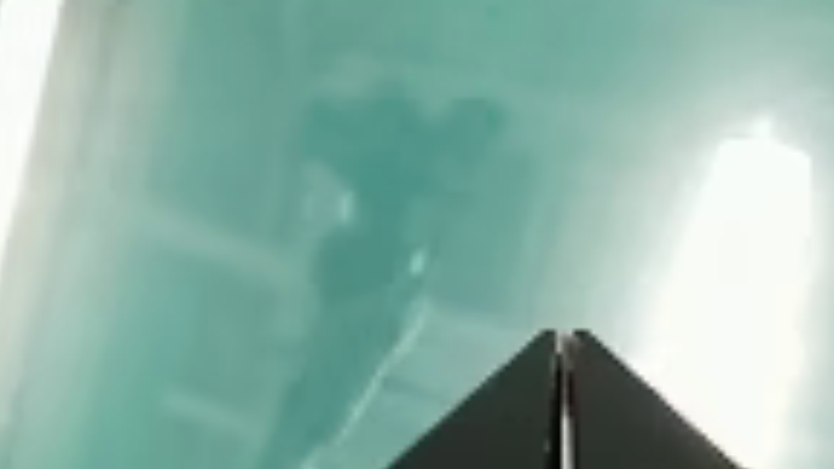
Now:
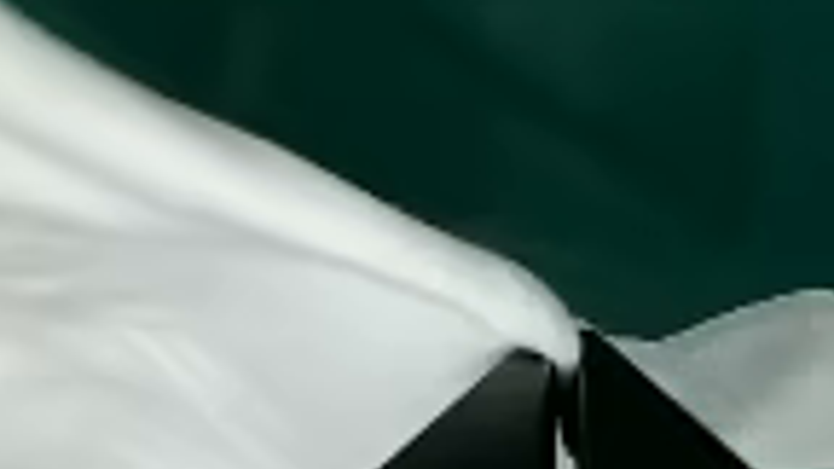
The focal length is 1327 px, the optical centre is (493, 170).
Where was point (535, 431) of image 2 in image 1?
on the gripper
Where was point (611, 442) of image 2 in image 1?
on the gripper
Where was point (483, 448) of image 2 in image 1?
on the gripper
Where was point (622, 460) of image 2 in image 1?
on the gripper
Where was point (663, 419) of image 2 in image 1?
on the gripper
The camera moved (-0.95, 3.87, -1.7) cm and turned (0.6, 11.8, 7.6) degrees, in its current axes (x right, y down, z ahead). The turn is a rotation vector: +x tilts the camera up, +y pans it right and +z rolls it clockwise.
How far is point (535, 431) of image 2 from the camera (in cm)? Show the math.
In image 1: it moves with the camera, so can't triangulate
Depth by eye ~ 13.5 cm
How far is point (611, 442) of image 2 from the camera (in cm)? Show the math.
In image 1: it moves with the camera, so can't triangulate
Depth by eye ~ 13.1 cm
